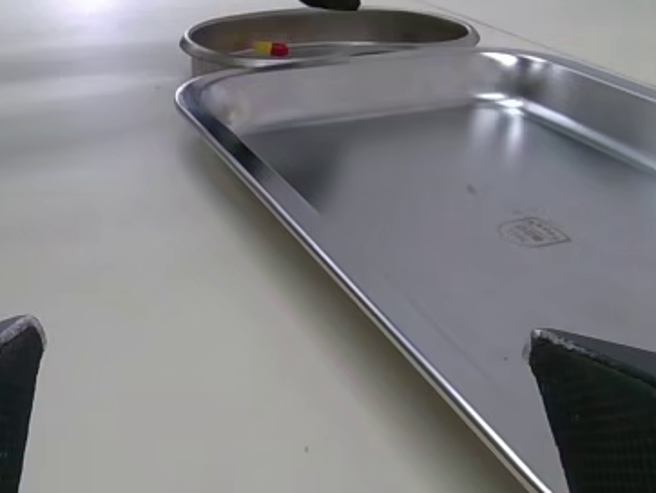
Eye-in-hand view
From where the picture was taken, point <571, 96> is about 38.6 cm away.
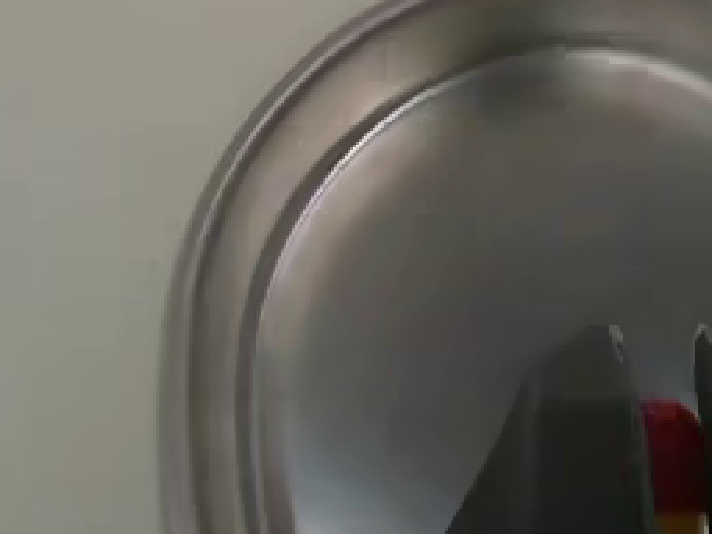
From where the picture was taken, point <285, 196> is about 19.1 cm away.
